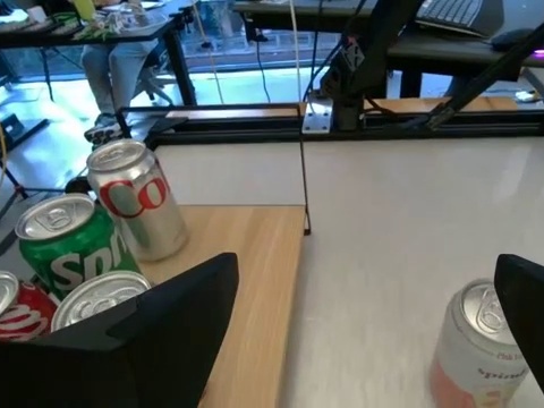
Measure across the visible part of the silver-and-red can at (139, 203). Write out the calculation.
Real size: about 12.7 cm
Edge pixels: (109, 142), (166, 256)
Size in the image = sqrt((166 - 109)^2 + (256 - 142)^2) = 127 px
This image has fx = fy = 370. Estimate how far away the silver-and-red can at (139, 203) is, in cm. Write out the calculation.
Depth = focal length * real size / size in the image = 370 * 12.7 / 127 = 37.0 cm
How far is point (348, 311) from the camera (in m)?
0.391
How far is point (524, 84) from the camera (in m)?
0.794
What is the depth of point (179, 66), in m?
2.114
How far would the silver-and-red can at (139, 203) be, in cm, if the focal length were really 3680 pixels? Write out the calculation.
Depth = focal length * real size / size in the image = 3680 * 12.7 / 127 = 368.0 cm
